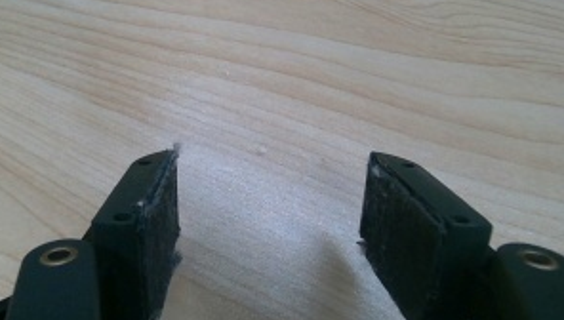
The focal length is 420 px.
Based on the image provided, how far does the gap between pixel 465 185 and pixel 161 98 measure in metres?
0.10

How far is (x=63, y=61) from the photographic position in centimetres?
14.0

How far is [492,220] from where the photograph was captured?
0.13m

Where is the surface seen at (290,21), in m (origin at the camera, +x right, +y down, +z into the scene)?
(0.003, -0.053, 0.162)

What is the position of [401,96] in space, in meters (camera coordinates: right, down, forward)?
(0.041, -0.022, 0.150)

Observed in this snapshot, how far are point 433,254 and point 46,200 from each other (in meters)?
0.10

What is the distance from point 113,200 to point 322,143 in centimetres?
7.8

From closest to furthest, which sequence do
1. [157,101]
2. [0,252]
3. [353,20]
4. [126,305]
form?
[126,305], [0,252], [157,101], [353,20]

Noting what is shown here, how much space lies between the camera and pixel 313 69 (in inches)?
5.96

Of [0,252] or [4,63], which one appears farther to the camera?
[4,63]

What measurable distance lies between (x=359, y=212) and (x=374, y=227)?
0.088 ft

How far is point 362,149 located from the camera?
137 mm

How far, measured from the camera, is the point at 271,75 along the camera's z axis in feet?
0.48

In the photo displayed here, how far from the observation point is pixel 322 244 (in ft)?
0.39

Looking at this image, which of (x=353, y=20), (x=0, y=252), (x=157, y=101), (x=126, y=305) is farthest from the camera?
(x=353, y=20)

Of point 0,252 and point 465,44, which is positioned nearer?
point 0,252

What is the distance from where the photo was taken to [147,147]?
12.7cm

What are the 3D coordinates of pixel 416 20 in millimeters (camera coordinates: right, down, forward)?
(52, -55, 171)

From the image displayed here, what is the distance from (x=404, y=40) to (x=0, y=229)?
0.15 metres

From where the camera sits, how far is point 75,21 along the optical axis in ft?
0.49

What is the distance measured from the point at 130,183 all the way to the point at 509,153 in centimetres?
12.2

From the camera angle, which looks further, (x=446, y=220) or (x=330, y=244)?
(x=330, y=244)

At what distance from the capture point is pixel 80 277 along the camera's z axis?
58 mm
